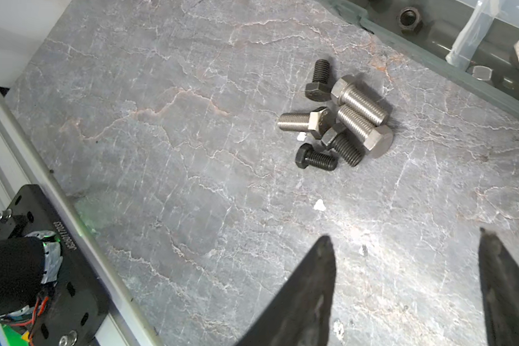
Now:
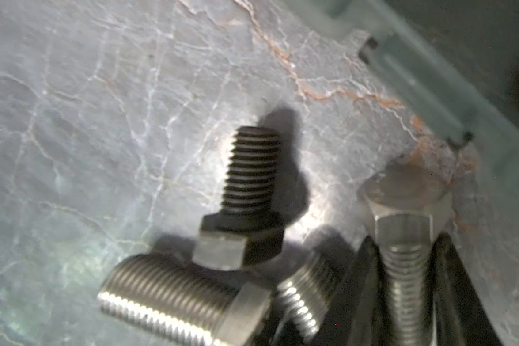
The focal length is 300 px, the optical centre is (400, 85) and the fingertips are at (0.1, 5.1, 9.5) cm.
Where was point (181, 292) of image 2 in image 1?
[299, 117]
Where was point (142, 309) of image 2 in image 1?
[288, 123]
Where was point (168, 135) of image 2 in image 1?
[296, 77]
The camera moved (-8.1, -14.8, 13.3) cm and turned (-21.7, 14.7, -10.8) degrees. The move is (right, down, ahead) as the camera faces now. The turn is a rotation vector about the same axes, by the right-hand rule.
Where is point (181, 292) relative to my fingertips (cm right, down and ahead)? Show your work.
Same point in image 1: (299, 117)
Lens distortion: small
Corrected for the turn = (299, 117) rotated by (21.7, -14.7, 10.8) degrees = (201, -35)
Shift in y = -35 - 292 = -327 px
Pixels from centre = -35 - 85 = -120 px
Depth = (focal length × move down - pixels from centre × move ahead) / shift = (300 × (-14.8) - (-120) × 13.3) / (-327) = (-4440 - (-1596)) / (-327) = -2844 / (-327) = 8.7 cm
Right of the camera ≈ -6.4 cm
Down from the camera ≈ 5.6 cm
Offset = (right, down, depth) - fingertips = (-6.4, 5.6, 8.7) - (0.1, 5.1, 9.5) = (-6.5, 0.5, -0.8) cm
Between the fingers? no
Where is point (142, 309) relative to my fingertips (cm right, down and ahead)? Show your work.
Same point in image 1: (288, 123)
Lens distortion: small
Corrected for the turn = (288, 123) rotated by (21.7, -14.7, 10.8) degrees = (186, -30)
Shift in y = -30 - 309 = -339 px
Pixels from centre = -30 - 85 = -115 px
Depth = (focal length × move down - pixels from centre × move ahead) / shift = (300 × (-14.8) - (-115) × 13.3) / (-339) = (-4440 - (-1529.5)) / (-339) = -2910.5 / (-339) = 8.6 cm
Right of the camera ≈ -7.4 cm
Down from the camera ≈ 6.0 cm
Offset = (right, down, depth) - fingertips = (-7.4, 6.0, 8.6) - (0.1, 5.1, 9.5) = (-7.5, 0.9, -0.9) cm
Between the fingers? no
